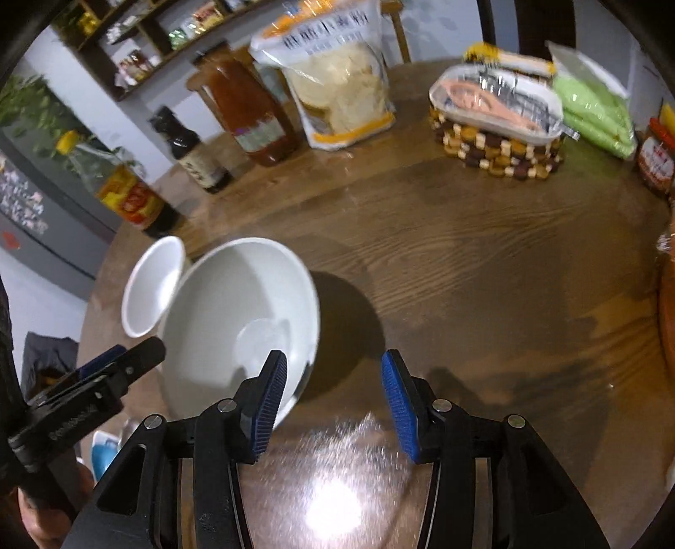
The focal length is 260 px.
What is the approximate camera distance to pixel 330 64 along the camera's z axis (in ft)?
0.616

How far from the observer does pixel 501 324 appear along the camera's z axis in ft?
0.492

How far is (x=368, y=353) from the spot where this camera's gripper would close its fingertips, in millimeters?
51

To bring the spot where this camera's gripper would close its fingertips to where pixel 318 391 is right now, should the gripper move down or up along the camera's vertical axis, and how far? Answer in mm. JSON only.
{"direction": "down", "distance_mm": 36}

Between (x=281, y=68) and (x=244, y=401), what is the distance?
28.2 centimetres

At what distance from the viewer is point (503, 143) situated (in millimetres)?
176

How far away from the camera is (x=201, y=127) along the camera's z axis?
1050mm

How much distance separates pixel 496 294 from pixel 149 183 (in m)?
1.600

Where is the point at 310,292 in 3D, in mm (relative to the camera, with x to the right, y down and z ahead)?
(-13, 2, 141)

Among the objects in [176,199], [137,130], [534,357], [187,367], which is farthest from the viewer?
[137,130]

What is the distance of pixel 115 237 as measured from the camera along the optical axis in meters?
0.474

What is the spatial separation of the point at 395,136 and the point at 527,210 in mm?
170

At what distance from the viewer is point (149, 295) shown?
0.258 m

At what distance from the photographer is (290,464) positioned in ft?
0.515

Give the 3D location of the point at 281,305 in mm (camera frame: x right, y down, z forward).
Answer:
(-41, 12, 195)

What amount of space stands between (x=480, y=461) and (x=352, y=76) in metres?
0.342

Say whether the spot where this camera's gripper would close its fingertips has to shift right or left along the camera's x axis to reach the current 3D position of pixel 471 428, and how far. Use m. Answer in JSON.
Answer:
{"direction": "right", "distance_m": 0.040}

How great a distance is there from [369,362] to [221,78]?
12.47 inches

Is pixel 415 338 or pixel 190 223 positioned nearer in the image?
pixel 415 338

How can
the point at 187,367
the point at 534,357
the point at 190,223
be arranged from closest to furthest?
the point at 534,357, the point at 187,367, the point at 190,223

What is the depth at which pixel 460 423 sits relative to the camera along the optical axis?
0.065 m

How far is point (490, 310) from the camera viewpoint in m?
0.157

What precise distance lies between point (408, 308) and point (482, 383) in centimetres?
7.4

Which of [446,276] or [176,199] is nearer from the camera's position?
[446,276]

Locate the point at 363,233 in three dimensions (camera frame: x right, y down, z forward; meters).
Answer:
(0.024, -0.047, 0.217)

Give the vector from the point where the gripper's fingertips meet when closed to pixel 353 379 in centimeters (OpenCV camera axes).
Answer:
(1.1, 2.5, 4.2)

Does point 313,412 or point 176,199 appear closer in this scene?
point 313,412
